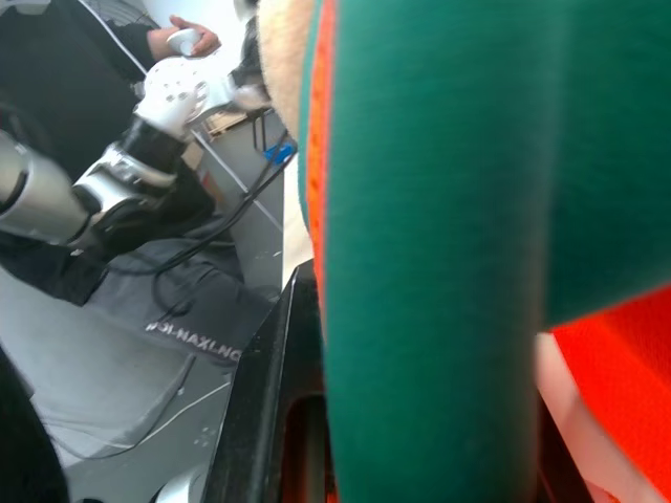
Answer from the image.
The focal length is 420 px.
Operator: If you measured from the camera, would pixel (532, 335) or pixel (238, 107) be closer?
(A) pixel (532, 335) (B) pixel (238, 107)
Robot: (A) pixel (532, 335)
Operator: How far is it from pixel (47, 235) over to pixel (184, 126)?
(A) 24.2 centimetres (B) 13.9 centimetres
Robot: (B) 13.9 centimetres
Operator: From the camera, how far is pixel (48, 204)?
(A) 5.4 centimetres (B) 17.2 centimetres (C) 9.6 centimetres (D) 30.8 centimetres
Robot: (D) 30.8 centimetres
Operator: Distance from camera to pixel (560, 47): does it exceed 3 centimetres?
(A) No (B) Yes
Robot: (B) Yes
